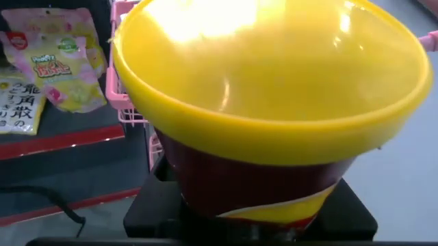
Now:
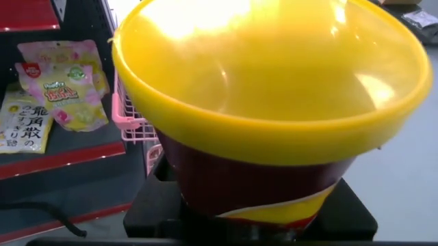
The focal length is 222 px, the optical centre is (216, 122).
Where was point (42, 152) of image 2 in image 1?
[34, 133]
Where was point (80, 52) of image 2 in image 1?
[73, 23]
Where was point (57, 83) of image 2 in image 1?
[46, 56]
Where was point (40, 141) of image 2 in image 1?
[32, 122]
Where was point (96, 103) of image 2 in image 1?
[91, 81]
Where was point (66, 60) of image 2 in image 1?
[58, 31]
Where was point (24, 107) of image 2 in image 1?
[14, 84]
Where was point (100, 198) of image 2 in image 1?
[100, 184]
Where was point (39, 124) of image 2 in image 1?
[30, 103]
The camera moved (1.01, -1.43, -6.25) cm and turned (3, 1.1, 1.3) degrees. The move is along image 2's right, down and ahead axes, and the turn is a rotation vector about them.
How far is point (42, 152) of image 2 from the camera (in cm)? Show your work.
Same point in image 1: (34, 133)
Lens distortion: small
With the camera's turn undone = (34, 133) rotated by (-3, -1.1, -1.3) degrees = (26, 149)
Disparity in x = 26 - 42 = -16 px
Pixels from centre = 26 - 216 = -190 px
Depth = (focal length × move right - pixels from centre × move ahead) / disparity = (222 × 1.01 - (-190) × (-6.25)) / (-16) = (224.22 - 1187.5) / (-16) = -963.28 / (-16) = 60.2 cm
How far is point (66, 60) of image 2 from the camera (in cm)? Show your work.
Same point in image 1: (58, 31)
Lens distortion: small
With the camera's turn undone = (58, 31) rotated by (-3, -1.1, -1.3) degrees = (53, 47)
Disparity in x = 53 - 66 = -13 px
Pixels from centre = 53 - 216 = -163 px
Depth = (focal length × move right - pixels from centre × move ahead) / disparity = (222 × 1.01 - (-163) × (-6.25)) / (-13) = (224.22 - 1018.75) / (-13) = -794.53 / (-13) = 61.1 cm
